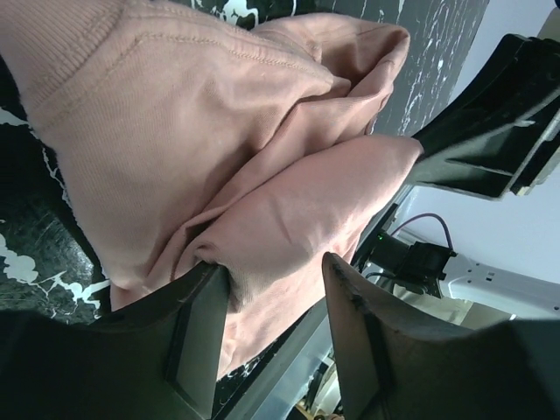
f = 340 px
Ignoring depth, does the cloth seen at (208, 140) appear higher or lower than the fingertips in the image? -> Higher
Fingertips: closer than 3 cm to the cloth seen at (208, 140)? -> No
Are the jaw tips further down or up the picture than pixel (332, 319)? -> Up
